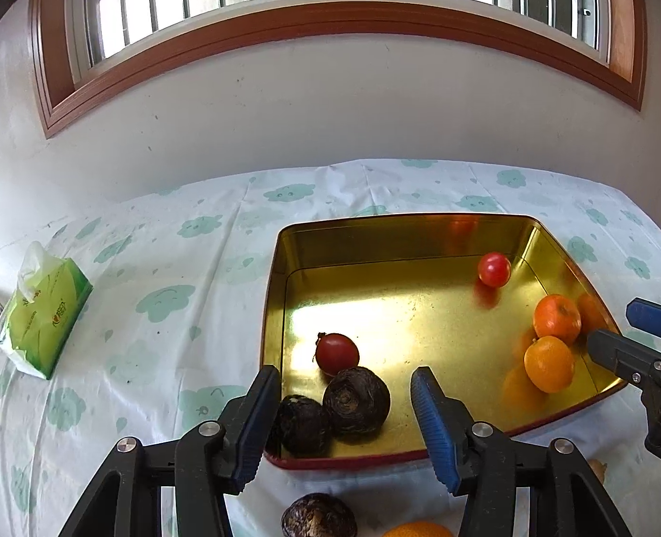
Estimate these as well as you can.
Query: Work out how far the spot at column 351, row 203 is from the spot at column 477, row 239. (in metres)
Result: 0.155 m
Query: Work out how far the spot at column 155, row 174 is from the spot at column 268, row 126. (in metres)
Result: 0.283 m
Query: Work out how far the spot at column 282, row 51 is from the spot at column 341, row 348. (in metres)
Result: 0.514 m
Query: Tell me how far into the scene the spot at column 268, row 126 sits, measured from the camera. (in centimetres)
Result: 51.2 cm
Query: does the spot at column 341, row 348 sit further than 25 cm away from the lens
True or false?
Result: False
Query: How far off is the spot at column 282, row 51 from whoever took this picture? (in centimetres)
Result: 42.0 cm
